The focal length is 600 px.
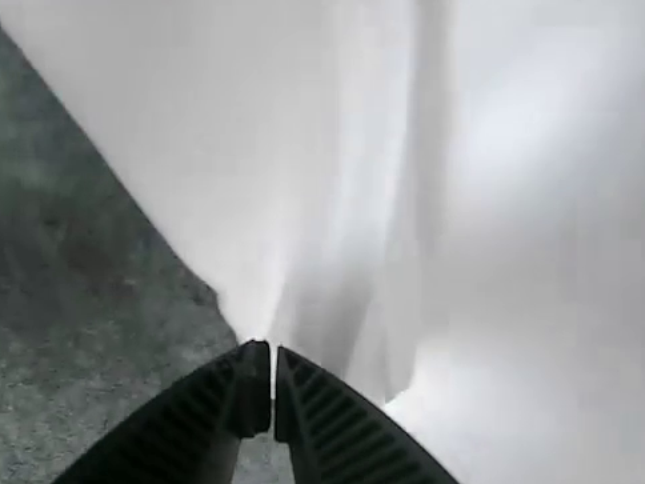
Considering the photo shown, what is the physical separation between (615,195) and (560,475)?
4.02 inches

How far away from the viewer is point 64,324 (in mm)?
180

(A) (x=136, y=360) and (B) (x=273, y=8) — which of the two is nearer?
(B) (x=273, y=8)

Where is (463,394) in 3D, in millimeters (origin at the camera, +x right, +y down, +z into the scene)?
(43, 46, 183)

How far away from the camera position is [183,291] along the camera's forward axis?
0.171 metres

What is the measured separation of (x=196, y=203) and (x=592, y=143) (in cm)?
9.8

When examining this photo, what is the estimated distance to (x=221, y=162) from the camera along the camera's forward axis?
15.1cm

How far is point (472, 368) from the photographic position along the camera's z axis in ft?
0.593

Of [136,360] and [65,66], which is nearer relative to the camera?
[65,66]

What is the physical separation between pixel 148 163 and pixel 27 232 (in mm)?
42

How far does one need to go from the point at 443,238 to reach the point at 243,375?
68 mm

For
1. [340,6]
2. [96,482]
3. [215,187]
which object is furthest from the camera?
[215,187]

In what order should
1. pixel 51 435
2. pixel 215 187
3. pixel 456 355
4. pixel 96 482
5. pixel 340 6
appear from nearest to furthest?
1. pixel 96 482
2. pixel 340 6
3. pixel 215 187
4. pixel 456 355
5. pixel 51 435

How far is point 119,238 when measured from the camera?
0.536ft

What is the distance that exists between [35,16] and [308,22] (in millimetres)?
61

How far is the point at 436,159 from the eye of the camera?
0.149 metres

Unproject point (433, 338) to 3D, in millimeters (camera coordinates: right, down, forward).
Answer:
(32, 28, 174)

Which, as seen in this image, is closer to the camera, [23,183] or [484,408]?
[23,183]

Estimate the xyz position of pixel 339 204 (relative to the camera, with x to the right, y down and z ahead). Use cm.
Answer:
(0.4, -1.0, 15.5)

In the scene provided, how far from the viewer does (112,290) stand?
0.565 feet

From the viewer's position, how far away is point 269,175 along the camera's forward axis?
0.152 meters

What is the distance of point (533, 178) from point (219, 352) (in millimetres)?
103

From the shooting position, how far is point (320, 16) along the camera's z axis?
0.133 metres
